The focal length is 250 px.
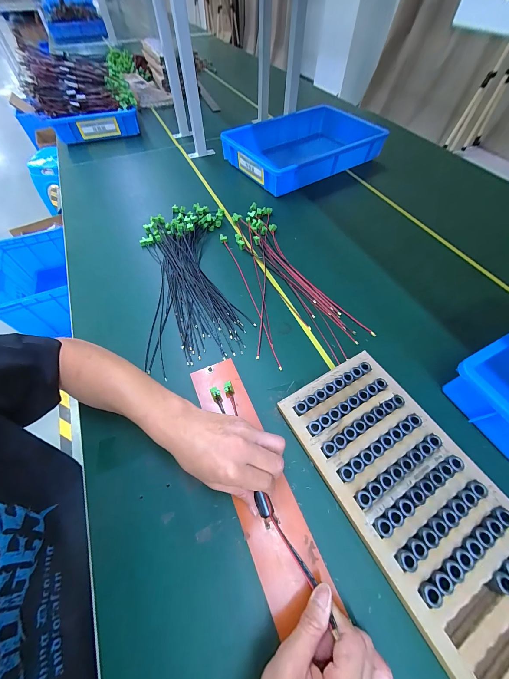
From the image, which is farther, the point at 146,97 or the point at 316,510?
the point at 146,97

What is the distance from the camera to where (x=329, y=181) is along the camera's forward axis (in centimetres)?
75.5

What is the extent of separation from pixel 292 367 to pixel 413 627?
1.029ft

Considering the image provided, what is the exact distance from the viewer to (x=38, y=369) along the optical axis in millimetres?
288

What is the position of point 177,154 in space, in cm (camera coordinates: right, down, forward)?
(-24.6, -59.3, 78.4)

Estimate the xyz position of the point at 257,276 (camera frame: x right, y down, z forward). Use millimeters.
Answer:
(5, -138, 541)

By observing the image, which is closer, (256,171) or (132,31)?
(256,171)

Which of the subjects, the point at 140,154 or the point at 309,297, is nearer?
the point at 309,297

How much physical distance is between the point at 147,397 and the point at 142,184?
2.484ft

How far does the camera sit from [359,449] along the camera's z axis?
33.1 centimetres

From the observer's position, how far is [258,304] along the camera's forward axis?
0.489m

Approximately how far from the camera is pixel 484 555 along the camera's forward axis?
27.2 cm

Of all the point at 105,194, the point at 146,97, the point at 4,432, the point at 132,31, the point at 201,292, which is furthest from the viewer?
the point at 132,31

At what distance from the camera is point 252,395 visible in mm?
397

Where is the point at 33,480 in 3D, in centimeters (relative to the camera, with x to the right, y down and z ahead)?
(-25.4, 16.2, 28.2)

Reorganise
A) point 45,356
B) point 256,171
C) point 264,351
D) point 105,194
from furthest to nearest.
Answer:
point 105,194, point 256,171, point 264,351, point 45,356

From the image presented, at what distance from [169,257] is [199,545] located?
1.655 ft

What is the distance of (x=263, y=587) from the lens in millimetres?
274

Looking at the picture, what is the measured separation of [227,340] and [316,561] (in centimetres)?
32.1

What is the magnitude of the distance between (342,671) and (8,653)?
26.3cm

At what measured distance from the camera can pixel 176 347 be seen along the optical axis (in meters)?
0.434

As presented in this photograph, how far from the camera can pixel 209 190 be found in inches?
26.88

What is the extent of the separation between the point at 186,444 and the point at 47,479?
0.610ft
